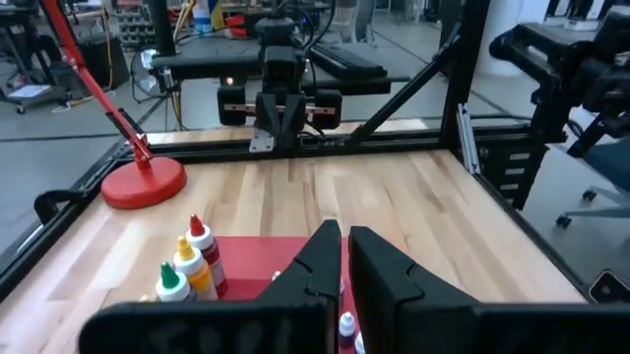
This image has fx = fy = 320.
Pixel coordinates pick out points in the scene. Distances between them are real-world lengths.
Operator: Judging from the image, how far is the point at 202,229 from the point at 286,196?
Robot: ~0.234 m
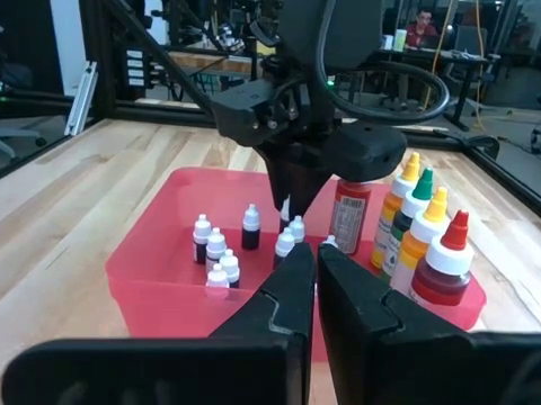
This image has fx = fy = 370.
Operator: Judging from the image, how far is the point at 24,61 from the point at 336,352?
Robot: ~3.226 m
